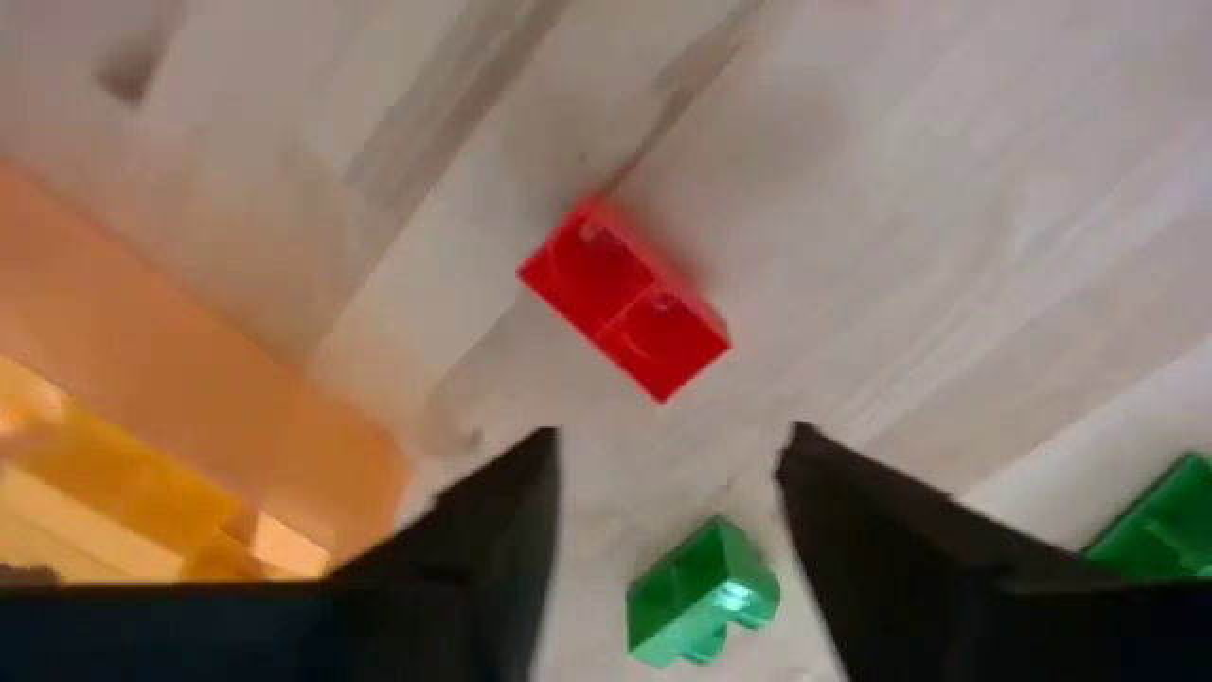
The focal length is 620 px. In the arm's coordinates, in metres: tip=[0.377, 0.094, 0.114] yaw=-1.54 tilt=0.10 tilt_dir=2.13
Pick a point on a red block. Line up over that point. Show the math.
Red block: at (625, 302)
Spot straight below the gripper: (667, 289)
Error right in the image ≈ -0.013 m
Error up in the image ≈ -0.005 m
Image right, in the arm's axes = (cos(yaw), sin(yaw)) = (cos(-1.54), sin(-1.54)) = (0.031, -1.000)
Image up, in the arm's axes = (-sin(yaw), cos(yaw)) = (1.000, 0.031)
Move = error right · image right + error up · image up = -0.013 · (0.031, -1.000) + (-0.005) · (1.000, 0.031) = (-0.005, 0.013) m
Target = tip + move = (0.377, 0.094) + (-0.005, 0.013) = (0.372, 0.107) m
Length of the move = √((-0.005)² + 0.013²) = 0.014 m
Already lined up (within 0.02 m)? 0.014 < 0.02, so yes
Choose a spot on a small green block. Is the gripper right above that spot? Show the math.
Small green block: at (701, 592)
Spot straight below the gripper: (667, 289)
Error right in the image ≈ 0.017 m
Error up in the image ≈ -0.123 m
Image right, in the arm's axes = (cos(yaw), sin(yaw)) = (cos(-1.54), sin(-1.54)) = (0.031, -1.000)
Image up, in the arm's axes = (-sin(yaw), cos(yaw)) = (1.000, 0.031)
Move = error right · image right + error up · image up = 0.017 · (0.031, -1.000) + (-0.123) · (1.000, 0.031) = (-0.122, -0.021) m
Target = tip + move = (0.377, 0.094) + (-0.122, -0.021) = (0.255, 0.073) m
Length of the move = √((-0.122)² + (-0.021)²) = 0.124 m
Lined up (within 0.02 m)? 0.124 ≥ 0.02, so no
